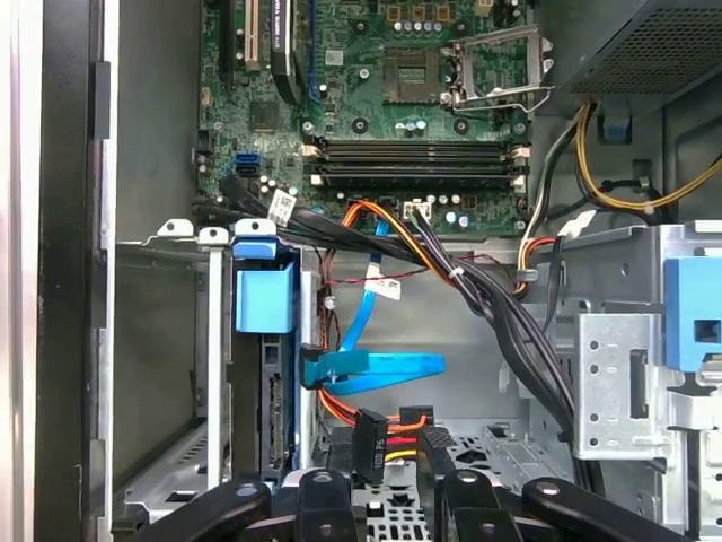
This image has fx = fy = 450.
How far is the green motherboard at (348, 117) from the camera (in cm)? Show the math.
Physical span ≈ 24.3 cm
Edges: (200, 117), (527, 117)
Span in pixels = 527 - 200 = 327 px
Distance from the camera = focal length · physical span / span in pixels = 450 · 24.3 / 327 = 33.4 cm
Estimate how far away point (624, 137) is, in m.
0.342
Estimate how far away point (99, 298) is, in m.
0.179
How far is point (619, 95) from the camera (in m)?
0.306
